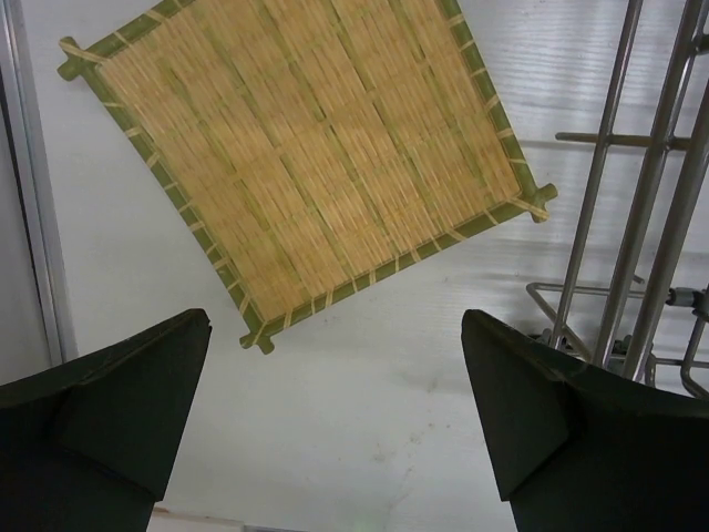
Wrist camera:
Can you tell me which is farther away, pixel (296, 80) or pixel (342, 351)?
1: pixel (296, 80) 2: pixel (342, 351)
2
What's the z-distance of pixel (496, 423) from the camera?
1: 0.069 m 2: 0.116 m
2
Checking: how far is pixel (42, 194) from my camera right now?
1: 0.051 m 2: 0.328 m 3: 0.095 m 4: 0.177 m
2
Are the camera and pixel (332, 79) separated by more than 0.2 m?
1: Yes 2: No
1
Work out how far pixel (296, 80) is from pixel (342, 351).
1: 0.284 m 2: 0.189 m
2
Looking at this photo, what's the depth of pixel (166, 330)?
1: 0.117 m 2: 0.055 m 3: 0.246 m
1
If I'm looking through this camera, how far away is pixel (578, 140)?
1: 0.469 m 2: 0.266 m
2
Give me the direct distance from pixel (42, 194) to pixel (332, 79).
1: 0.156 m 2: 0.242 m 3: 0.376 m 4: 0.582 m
2
